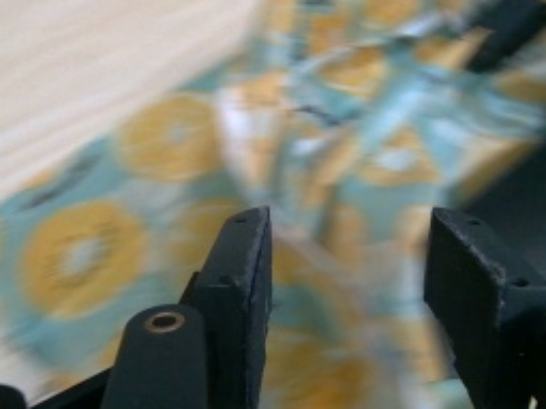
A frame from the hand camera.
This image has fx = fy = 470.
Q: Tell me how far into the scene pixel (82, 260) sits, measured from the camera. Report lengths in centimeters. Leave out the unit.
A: 18.5
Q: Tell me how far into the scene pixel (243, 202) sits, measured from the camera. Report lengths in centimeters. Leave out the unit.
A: 20.6
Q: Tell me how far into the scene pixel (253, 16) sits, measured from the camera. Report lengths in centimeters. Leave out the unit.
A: 27.9
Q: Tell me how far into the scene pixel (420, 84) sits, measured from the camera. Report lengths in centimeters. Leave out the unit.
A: 25.0
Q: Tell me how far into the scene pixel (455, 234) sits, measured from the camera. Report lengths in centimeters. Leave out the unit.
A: 8.6
